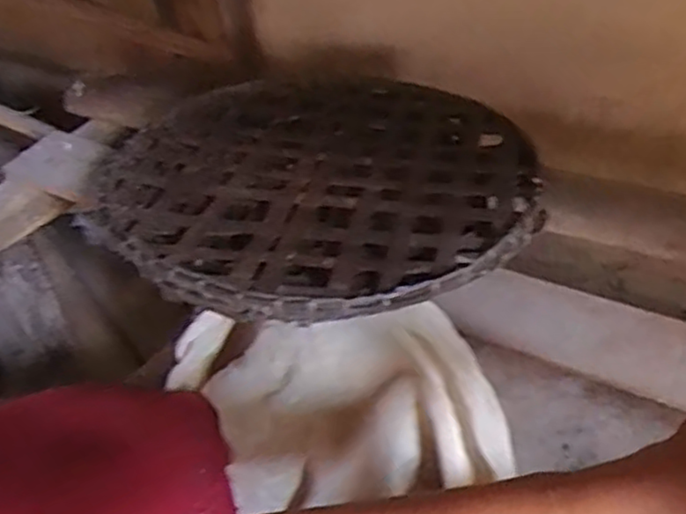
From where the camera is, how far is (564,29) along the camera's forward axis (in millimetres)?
964

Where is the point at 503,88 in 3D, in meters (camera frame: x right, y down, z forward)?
(0.244, -0.257, 1.060)

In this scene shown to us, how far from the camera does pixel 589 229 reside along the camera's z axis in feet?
2.39

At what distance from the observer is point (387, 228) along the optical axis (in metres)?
0.60

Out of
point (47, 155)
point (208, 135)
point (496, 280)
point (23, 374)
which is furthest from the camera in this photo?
point (23, 374)

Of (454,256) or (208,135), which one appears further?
(208,135)

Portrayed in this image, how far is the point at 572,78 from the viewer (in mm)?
992

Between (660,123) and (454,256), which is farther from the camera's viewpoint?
(660,123)

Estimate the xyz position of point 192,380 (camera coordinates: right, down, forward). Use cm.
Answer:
(-15.2, 12.5, 71.6)

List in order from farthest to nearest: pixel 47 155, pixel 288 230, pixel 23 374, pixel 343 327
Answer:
pixel 23 374 > pixel 47 155 > pixel 288 230 > pixel 343 327

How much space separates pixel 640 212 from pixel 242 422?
0.44m

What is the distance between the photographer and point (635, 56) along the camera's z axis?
91.9 centimetres

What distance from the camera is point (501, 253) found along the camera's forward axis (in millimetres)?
553

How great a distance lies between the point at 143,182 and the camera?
680 millimetres

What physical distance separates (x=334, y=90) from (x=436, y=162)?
0.22 m

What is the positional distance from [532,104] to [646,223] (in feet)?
1.31

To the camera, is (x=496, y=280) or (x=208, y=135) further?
(x=208, y=135)

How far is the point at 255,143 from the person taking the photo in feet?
2.41

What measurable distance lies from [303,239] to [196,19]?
0.62 meters

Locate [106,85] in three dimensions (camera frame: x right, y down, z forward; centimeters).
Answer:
(-33.3, -24.1, 99.7)

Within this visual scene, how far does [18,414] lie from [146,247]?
26.4 centimetres

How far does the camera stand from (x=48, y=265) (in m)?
1.35

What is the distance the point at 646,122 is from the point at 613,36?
0.13 m
